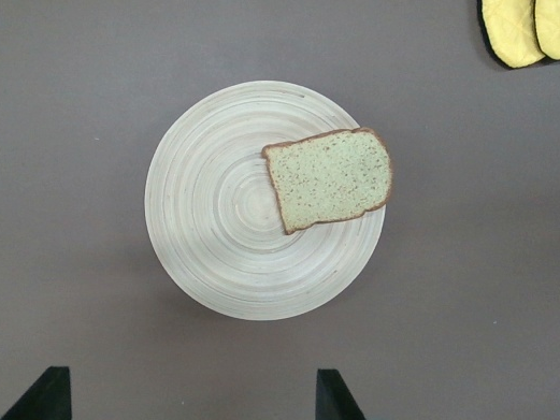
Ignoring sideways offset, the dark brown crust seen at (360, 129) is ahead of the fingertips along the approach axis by 327 mm.
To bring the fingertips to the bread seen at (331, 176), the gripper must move 141 mm right, 84 mm up and 343 mm forward.
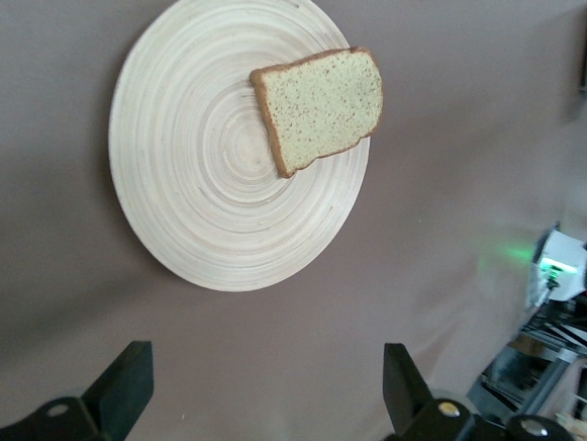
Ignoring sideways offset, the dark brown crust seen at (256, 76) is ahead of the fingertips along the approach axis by 227 mm.
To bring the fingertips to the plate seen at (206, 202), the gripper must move 76 mm left, 43 mm up and 223 mm forward.
